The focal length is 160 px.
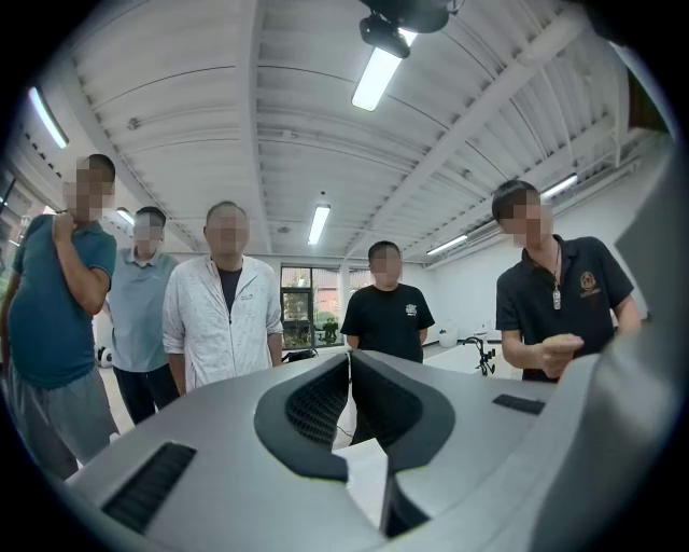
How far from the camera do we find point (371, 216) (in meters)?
2.648

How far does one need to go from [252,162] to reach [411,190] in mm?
1804

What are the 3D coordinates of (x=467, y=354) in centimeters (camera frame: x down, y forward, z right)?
(97.7, 157.8, 148.9)

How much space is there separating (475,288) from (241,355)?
184.01 inches

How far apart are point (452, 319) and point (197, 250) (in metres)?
6.688

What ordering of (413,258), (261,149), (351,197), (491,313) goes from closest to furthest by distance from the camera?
(261,149) → (351,197) → (491,313) → (413,258)

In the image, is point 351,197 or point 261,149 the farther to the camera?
point 351,197

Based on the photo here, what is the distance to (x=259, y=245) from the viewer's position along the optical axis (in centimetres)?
323.3

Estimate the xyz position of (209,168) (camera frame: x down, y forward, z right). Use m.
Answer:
(-1.191, 1.321, -1.534)

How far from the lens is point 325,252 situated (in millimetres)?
3840

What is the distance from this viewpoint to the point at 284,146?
51.30 inches

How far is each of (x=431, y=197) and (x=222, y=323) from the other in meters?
2.813

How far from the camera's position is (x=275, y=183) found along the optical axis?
1768mm

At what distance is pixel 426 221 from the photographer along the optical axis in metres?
2.874

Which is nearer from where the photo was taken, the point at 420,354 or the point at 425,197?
the point at 420,354

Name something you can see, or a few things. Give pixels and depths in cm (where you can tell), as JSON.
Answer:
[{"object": "ribbed white ceiling", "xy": [194, 109]}, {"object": "glazed doorway", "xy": [308, 307], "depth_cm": 389.1}]

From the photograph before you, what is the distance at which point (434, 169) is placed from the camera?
1481 mm

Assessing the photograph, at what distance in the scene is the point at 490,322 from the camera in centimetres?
295.2
